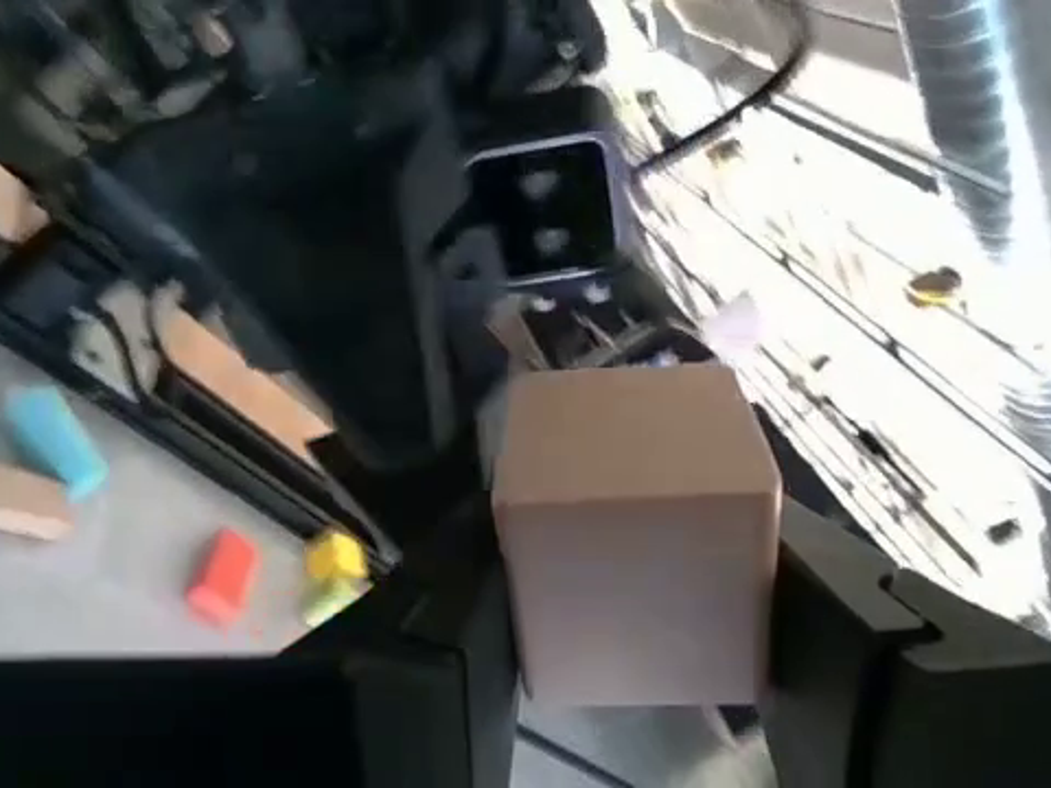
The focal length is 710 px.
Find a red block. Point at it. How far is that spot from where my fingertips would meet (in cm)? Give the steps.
Where the fingertips would meet: at (609, 511), depth ≈ 10.9 cm
Red block: at (220, 592), depth ≈ 44.1 cm
Forward = object depth - fingertip depth = 44.1 - 10.9 = 33.2 cm
Right of the fingertips ≈ -21.0 cm
Down from the fingertips ≈ 10.7 cm
Total distance = √(forward² + right² + down²) = √(33.2² + (-21.0)² + 10.7²) = 40.7 cm
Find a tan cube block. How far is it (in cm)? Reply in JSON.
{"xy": [638, 480], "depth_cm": 7.7}
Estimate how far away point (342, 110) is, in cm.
14.4
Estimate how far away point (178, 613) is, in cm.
42.2
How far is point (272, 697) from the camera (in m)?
0.034
